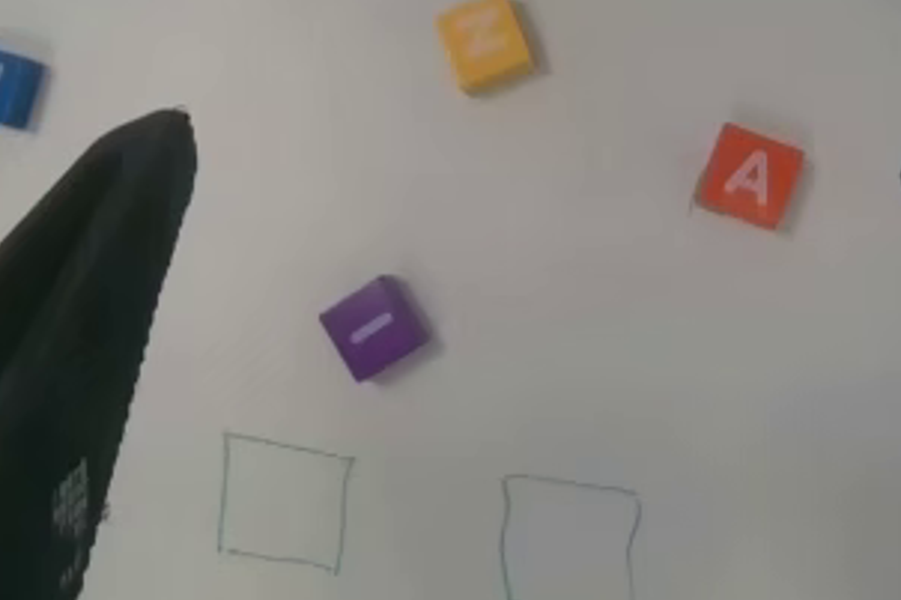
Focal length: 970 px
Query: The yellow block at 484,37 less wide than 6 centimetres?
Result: yes
